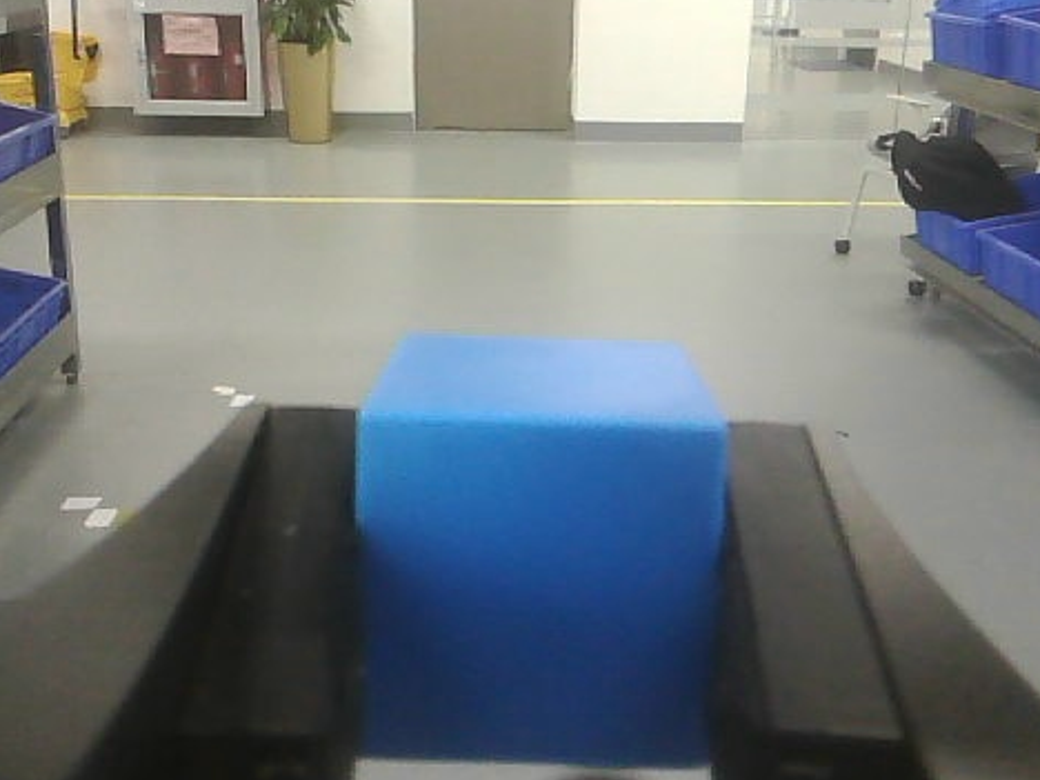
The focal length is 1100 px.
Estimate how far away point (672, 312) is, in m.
3.171
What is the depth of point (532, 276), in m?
3.481
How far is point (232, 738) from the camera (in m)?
0.076
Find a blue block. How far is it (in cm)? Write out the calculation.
Location: (543, 476)
Edges: (531, 760), (546, 341)
Apparent size = √((546 - 531)² + (760 - 341)²) = 419 px
Physical size ≈ 3.9 cm
Distance = focal length × physical size / apparent size = 1100 × 3.9 / 419 = 10.2 cm
